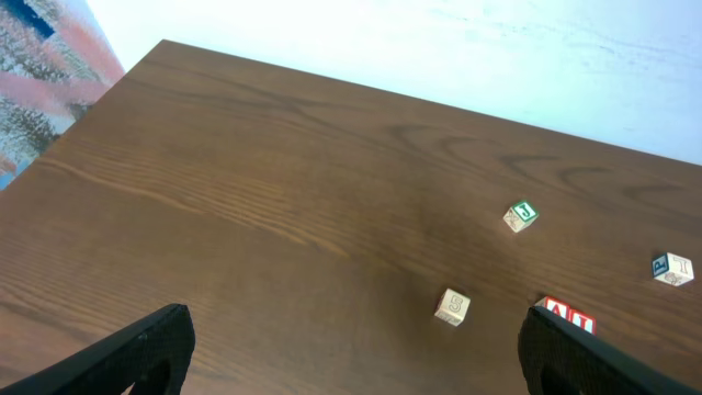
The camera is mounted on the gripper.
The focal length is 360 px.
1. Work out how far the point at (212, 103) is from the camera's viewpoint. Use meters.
0.640 m.
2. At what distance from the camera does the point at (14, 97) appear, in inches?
28.4 in.
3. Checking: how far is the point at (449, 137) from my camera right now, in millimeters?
621 mm.
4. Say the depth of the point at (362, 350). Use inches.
16.5 in.
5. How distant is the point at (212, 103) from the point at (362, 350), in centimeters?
49.1 cm.
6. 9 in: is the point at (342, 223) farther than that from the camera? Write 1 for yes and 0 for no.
1
